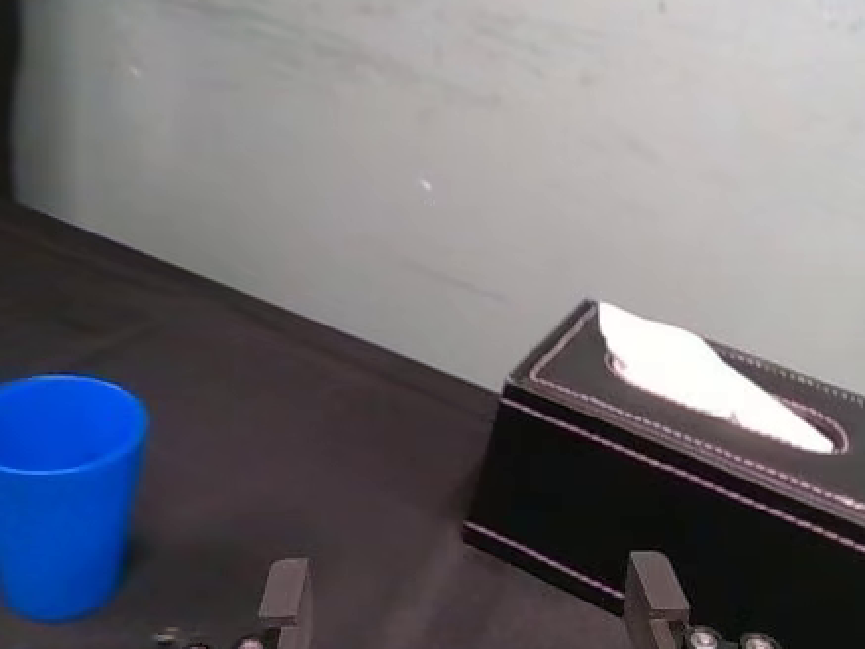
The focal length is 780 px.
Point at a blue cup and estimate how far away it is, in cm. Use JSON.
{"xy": [52, 489], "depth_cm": 26.3}
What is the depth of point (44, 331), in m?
0.49
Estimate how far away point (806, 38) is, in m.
0.59
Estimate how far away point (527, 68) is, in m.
0.70
